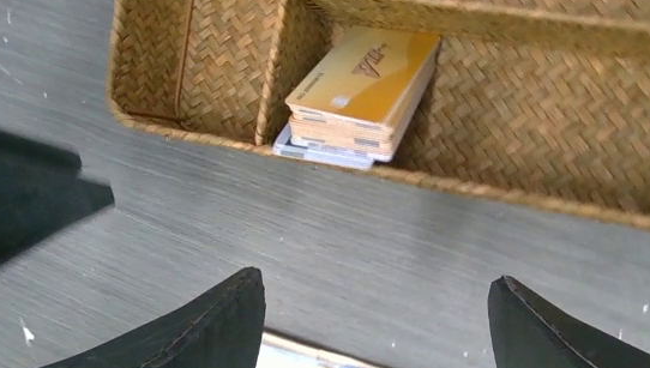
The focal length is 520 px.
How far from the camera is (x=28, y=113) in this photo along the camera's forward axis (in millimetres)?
426

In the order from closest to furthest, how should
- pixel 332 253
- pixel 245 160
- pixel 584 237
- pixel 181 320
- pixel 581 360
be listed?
pixel 581 360 → pixel 181 320 → pixel 584 237 → pixel 332 253 → pixel 245 160

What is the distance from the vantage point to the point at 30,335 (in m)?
0.431

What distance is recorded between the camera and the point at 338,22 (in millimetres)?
323

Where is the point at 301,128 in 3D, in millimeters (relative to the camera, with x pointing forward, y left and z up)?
(266, 11, 27)

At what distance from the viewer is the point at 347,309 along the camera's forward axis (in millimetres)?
327

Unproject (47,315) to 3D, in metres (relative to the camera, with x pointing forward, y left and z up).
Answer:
(0.424, 0.216, -0.104)

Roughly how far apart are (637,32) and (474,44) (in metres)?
0.092

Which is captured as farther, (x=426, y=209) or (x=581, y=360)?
(x=426, y=209)

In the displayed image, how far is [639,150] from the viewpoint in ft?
0.851

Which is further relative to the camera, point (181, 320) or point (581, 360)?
point (181, 320)

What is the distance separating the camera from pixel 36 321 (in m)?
0.429

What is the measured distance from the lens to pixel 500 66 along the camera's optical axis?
0.288 m

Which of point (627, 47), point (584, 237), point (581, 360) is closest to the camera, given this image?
point (581, 360)

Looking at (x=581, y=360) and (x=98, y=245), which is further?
(x=98, y=245)

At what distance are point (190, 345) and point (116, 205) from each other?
32.6cm

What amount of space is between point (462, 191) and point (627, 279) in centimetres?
11.5

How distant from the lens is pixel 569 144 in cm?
27.4

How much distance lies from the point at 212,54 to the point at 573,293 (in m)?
0.271

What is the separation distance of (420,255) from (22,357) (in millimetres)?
341

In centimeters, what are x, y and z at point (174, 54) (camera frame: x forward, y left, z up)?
(35.7, 9.6, 8.3)

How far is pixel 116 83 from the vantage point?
325 mm

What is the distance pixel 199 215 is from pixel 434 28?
0.652ft
